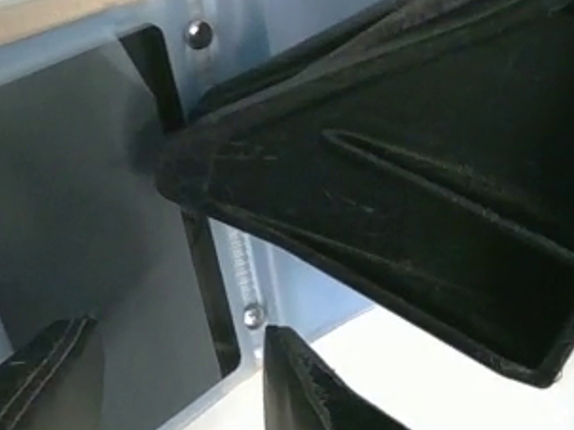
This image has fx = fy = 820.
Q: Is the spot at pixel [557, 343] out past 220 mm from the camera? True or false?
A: False.
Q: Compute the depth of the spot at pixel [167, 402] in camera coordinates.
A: The depth is 191 mm.
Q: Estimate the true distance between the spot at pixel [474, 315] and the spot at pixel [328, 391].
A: Roughly 46 mm in a straight line.
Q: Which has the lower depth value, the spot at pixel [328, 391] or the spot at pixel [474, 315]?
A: Closer: the spot at pixel [328, 391]
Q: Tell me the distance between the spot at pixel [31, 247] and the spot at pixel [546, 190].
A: That's roughly 95 mm.
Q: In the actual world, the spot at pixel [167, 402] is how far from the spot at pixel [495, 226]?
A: They're about 92 mm apart.
